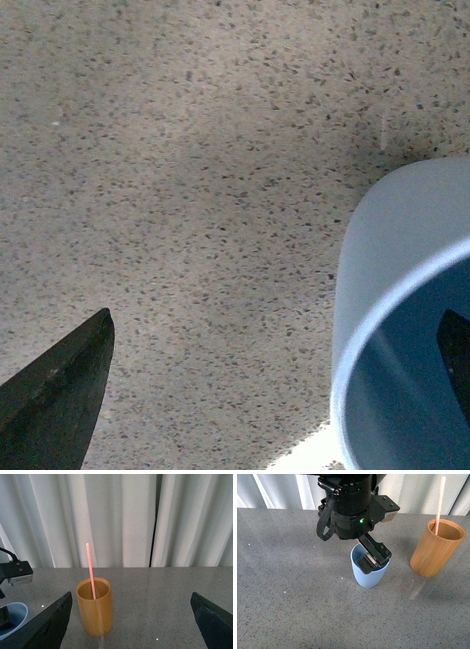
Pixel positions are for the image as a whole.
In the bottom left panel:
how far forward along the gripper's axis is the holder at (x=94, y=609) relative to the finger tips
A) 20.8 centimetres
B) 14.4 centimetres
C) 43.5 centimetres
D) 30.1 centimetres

B

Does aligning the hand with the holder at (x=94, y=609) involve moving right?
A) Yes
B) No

B

